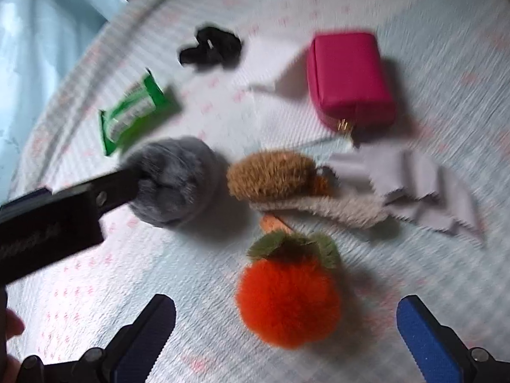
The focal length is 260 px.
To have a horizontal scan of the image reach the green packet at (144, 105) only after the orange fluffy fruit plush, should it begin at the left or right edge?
right
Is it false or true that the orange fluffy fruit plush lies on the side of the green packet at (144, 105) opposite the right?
false
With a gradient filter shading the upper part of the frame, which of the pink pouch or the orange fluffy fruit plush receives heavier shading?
the pink pouch
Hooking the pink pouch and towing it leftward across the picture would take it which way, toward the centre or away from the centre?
toward the centre
